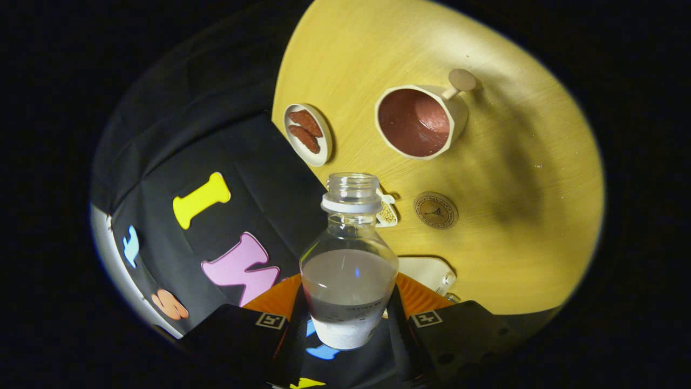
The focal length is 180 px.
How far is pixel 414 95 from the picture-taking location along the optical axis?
0.181 metres

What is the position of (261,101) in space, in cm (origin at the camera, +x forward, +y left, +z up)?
(72.9, 48.6, 63.2)

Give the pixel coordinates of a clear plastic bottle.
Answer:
[349,254]

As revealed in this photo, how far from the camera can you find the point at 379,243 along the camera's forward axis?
0.103 metres

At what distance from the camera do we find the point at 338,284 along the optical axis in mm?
85

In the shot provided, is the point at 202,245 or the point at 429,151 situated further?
the point at 202,245

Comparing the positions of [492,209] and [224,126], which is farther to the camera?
[224,126]

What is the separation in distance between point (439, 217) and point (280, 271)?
57.1cm

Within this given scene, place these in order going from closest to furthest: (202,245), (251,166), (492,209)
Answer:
1. (492,209)
2. (202,245)
3. (251,166)

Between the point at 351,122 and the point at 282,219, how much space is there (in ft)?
1.588

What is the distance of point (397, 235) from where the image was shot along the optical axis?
51.4 cm

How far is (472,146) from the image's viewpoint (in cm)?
20.4

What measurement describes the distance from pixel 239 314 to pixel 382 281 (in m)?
0.084

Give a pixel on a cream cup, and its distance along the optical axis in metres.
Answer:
[418, 121], 0.214 metres

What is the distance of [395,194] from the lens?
0.404 meters

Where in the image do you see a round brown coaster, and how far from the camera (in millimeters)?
(435, 210), 339 millimeters

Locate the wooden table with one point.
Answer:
(513, 178)

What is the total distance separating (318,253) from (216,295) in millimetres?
755

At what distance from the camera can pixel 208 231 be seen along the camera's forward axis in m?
0.533

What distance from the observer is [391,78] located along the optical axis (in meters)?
0.212

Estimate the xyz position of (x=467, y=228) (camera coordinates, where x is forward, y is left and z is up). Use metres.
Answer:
(0.300, -0.240, -0.063)

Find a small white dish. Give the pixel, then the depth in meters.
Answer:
(307, 134), 0.448 meters
